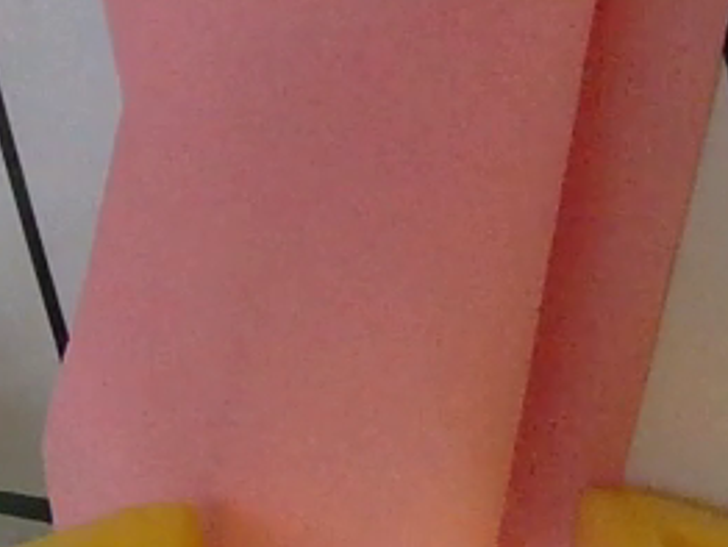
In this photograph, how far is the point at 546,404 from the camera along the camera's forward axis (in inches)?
3.58

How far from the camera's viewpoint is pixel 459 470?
0.294 feet

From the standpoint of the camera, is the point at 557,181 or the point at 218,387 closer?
the point at 557,181

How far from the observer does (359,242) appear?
0.086m

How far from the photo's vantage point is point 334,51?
0.271 ft

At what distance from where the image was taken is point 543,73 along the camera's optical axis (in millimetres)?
76

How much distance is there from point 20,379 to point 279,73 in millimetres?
88

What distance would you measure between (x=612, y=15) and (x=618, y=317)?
0.023m

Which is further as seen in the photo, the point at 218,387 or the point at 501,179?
the point at 218,387

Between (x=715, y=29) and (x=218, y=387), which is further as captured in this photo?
(x=218, y=387)

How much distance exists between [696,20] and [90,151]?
78mm

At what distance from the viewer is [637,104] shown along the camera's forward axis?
0.079 metres

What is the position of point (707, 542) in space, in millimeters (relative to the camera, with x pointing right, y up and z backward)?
(25, -19, -82)

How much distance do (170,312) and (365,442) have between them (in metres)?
0.026

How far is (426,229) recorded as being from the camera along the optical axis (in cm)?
8.3

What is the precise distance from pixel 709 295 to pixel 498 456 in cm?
2.1

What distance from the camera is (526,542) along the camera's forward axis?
0.095 metres

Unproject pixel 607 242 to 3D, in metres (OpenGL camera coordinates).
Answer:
(0.019, 0.002, -0.084)

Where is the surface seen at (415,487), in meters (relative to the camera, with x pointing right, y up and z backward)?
(0.004, -0.017, -0.091)

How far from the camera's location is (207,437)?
10.3 centimetres
